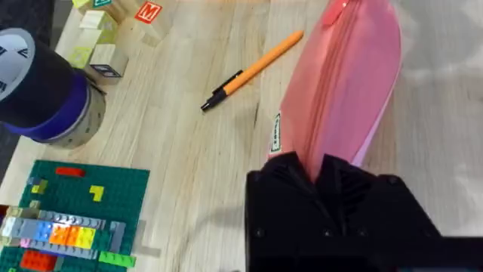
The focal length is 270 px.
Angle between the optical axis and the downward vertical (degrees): 23
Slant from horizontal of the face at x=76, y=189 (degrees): 3
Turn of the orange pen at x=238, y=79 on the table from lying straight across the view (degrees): 35
